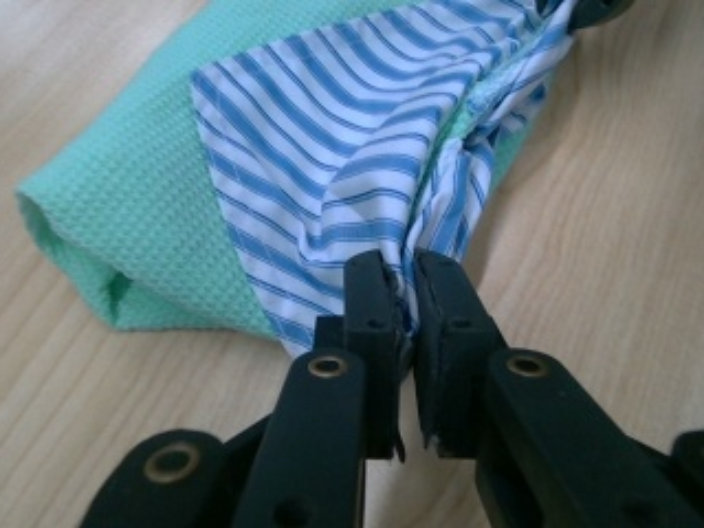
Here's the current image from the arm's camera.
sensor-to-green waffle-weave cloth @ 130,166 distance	11.2 centimetres
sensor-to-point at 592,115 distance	14.7 centimetres
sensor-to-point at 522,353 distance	7.2 centimetres
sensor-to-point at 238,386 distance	12.9 centimetres
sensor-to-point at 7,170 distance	17.6 centimetres
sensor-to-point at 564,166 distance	14.1 centimetres
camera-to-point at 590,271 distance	12.7 centimetres
